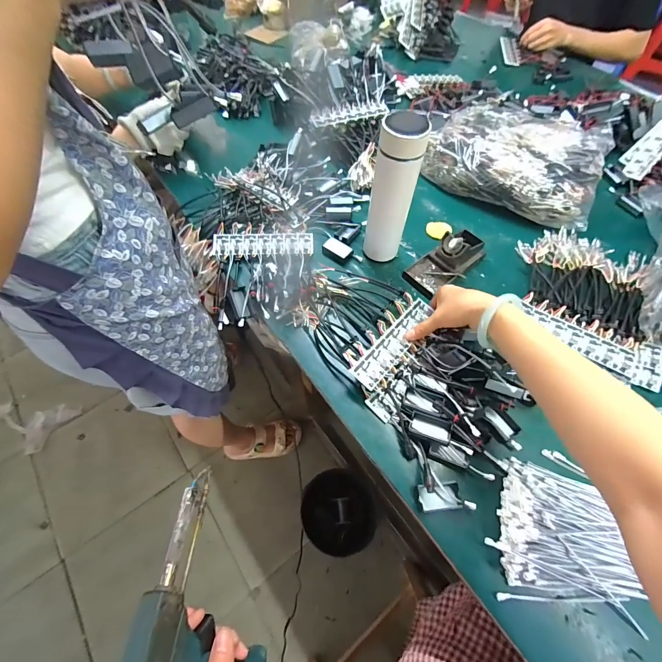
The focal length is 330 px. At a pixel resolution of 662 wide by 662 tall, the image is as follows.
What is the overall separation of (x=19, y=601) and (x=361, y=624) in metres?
0.94

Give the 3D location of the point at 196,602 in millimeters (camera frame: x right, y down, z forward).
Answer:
(-347, 702, 842)

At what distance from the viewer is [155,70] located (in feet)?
1.21

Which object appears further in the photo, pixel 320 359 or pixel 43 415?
pixel 43 415

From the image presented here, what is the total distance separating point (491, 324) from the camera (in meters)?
0.37

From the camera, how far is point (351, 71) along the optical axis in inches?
29.16

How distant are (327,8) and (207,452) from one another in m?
1.42

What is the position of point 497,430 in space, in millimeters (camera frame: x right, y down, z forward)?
(225, 134, 439)

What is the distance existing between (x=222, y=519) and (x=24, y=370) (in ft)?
3.16

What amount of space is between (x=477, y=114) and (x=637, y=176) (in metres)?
0.37

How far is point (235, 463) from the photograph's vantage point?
1089 millimetres

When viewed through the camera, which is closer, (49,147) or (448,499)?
(49,147)

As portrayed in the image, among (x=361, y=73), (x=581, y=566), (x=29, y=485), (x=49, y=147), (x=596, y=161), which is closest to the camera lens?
(x=49, y=147)

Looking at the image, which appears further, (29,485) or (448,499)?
(29,485)

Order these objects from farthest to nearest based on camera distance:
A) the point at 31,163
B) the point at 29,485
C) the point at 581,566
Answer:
the point at 29,485, the point at 581,566, the point at 31,163

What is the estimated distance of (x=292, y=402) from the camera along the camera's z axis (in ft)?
3.75

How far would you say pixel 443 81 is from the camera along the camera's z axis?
817 millimetres

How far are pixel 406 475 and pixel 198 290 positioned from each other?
17.87 inches

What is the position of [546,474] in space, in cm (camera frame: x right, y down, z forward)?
(26.9, 17.9, 40.6)

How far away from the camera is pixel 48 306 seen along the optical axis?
35.6cm

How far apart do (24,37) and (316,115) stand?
59.8 centimetres

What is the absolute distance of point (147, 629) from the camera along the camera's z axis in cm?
25.3

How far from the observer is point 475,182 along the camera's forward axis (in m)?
0.64
